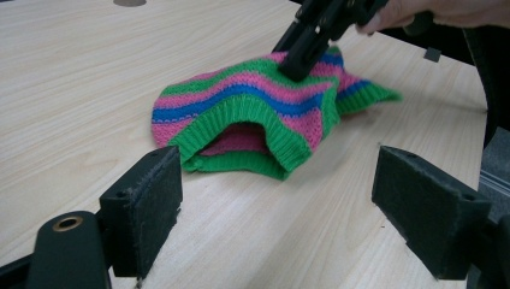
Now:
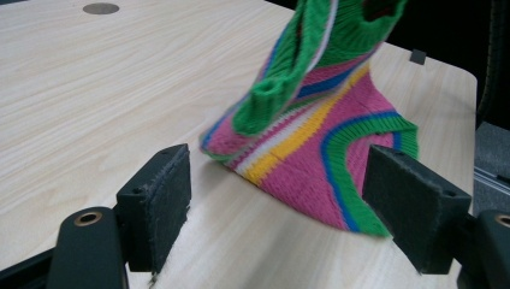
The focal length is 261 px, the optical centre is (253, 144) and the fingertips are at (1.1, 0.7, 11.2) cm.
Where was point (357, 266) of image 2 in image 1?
[362, 234]
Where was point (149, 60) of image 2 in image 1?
[173, 48]
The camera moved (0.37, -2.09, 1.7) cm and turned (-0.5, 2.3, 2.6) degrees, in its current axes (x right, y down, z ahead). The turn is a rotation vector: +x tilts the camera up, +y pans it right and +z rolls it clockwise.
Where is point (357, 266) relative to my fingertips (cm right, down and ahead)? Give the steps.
In image 1: (362, 234)
Lens distortion: small
Corrected for the turn = (362, 234) rotated by (0.5, -2.3, -2.6) degrees = (353, 225)
Shift in y = 225 - 266 = -41 px
Pixels from centre = 225 - 144 = 81 px
Depth = (focal length * move down - pixels from centre * move ahead) / shift = (261 * (-2.09) - 81 * 1.7) / (-41) = (-545.49 - 137.7) / (-41) = -683.19 / (-41) = 16.7 cm
Right of the camera = (x - centre x) * depth / focal length = (357 - 253) * 16.7 / 261 = 6.7 cm
Down from the camera = (y - centre y) * depth / focal length = (266 - 144) * 16.7 / 261 = 7.8 cm
Offset = (right, down, depth) - fingertips = (6.7, 7.8, 16.7) - (1.1, 0.7, 11.2) = (5.6, 7.1, 5.5) cm
Would the fingertips close on that exact spot? no
